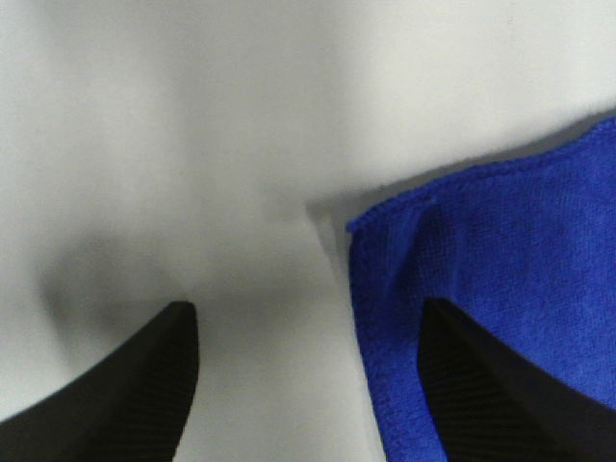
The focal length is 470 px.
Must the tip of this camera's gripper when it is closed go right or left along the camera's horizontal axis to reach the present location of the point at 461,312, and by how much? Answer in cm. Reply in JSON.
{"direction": "right", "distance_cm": 3.5}

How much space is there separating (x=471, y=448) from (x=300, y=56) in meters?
0.091

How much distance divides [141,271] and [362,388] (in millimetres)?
71

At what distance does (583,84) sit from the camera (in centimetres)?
12.8

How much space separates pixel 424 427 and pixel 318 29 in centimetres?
11.4

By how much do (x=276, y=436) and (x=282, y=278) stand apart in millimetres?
48

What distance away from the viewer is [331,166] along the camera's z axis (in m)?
0.121

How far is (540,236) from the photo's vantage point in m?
0.132

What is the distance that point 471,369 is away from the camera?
0.090 meters

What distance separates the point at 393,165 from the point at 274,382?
0.068 meters

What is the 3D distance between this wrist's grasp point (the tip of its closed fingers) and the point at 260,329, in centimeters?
1.5

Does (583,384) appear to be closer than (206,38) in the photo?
No

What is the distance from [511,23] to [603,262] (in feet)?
0.238

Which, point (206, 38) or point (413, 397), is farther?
point (413, 397)

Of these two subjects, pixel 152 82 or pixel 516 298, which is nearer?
pixel 152 82

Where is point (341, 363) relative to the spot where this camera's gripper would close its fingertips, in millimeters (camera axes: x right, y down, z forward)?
(10, 12, 15)

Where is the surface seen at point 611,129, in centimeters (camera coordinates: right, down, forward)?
(8.2, -2.2, 12.9)

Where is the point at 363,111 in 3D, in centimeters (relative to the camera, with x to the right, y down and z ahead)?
(1.4, -2.5, 11.9)

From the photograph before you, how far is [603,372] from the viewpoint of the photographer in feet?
0.481

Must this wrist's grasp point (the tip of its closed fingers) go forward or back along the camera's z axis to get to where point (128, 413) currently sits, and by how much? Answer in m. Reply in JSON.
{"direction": "back", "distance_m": 0.044}

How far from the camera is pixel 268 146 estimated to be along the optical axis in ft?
0.384

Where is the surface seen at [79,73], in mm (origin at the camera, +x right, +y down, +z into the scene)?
(-50, -30, 106)

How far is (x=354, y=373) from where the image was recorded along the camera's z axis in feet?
0.450

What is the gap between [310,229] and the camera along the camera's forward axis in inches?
4.89

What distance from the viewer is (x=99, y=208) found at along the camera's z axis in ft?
0.372
